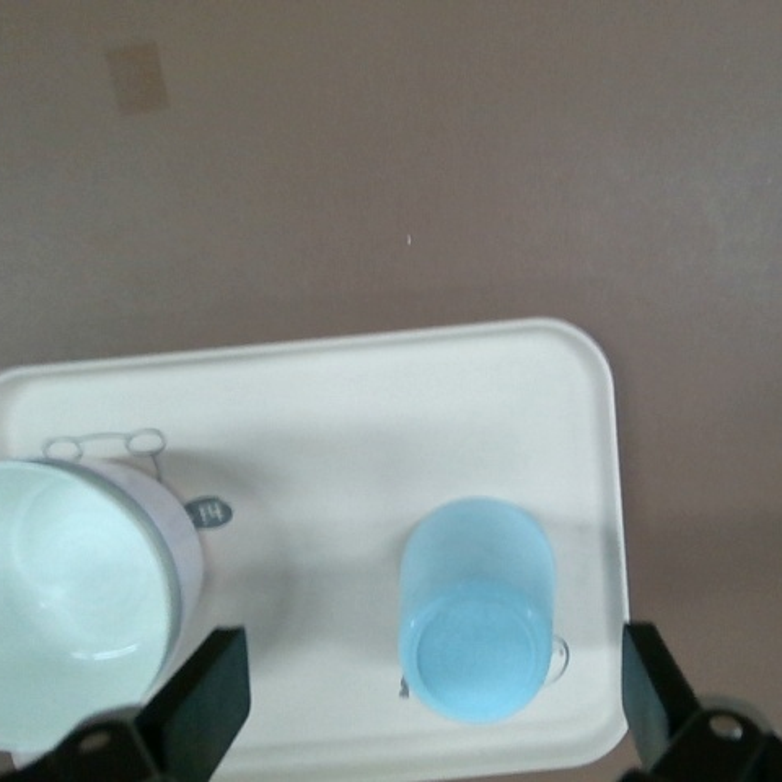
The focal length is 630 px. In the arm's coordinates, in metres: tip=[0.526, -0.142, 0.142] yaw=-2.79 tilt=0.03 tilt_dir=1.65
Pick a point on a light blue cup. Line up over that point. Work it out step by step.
Light blue cup: at (479, 608)
Spot straight below the gripper: (459, 491)
Error right in the picture ≈ 0.010 m
Error up in the picture ≈ -0.020 m
Picture right, in the arm's axes = (cos(yaw), sin(yaw)) = (cos(-2.79), sin(-2.79)) = (-0.939, -0.344)
Picture up, in the arm's axes = (-sin(yaw), cos(yaw)) = (0.344, -0.939)
Move = error right * picture right + error up * picture up = 0.010 * (-0.939, -0.344) + (-0.020) * (0.344, -0.939) = (-0.016, 0.015) m
Goal = tip + move = (0.526, -0.142) + (-0.016, 0.015) = (0.510, -0.127) m
Length of the move = sqrt((-0.016)^2 + 0.015^2) = 0.022 m
Already lined up (within 0.02 m)? 0.022 >= 0.02, so no
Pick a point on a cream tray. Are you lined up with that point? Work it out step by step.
Cream tray: at (359, 406)
Spot straight below the gripper: (459, 491)
Error right in the picture ≈ -0.046 m
Error up in the picture ≈ 0.043 m
Picture right, in the arm's axes = (cos(yaw), sin(yaw)) = (cos(-2.79), sin(-2.79)) = (-0.939, -0.344)
Picture up, in the arm's axes = (-sin(yaw), cos(yaw)) = (0.344, -0.939)
Move = error right * picture right + error up * picture up = -0.046 * (-0.939, -0.344) + 0.043 * (0.344, -0.939) = (0.058, -0.025) m
Goal = tip + move = (0.526, -0.142) + (0.058, -0.025) = (0.584, -0.167) m
Length of the move = sqrt(0.058^2 + (-0.025)^2) = 0.063 m
Lined up (within 0.02 m)? 0.063 >= 0.02, so no
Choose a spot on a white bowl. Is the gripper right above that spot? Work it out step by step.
White bowl: at (57, 601)
Spot straight below the gripper: (459, 491)
Error right in the picture ≈ -0.190 m
Error up in the picture ≈ -0.045 m
Picture right, in the arm's axes = (cos(yaw), sin(yaw)) = (cos(-2.79), sin(-2.79)) = (-0.939, -0.344)
Picture up, in the arm's axes = (-sin(yaw), cos(yaw)) = (0.344, -0.939)
Move = error right * picture right + error up * picture up = -0.190 * (-0.939, -0.344) + (-0.045) * (0.344, -0.939) = (0.163, 0.108) m
Goal = tip + move = (0.526, -0.142) + (0.163, 0.108) = (0.689, -0.034) m
Length of the move = sqrt(0.163^2 + 0.108^2) = 0.196 m
Lined up (within 0.02 m)? 0.196 >= 0.02, so no
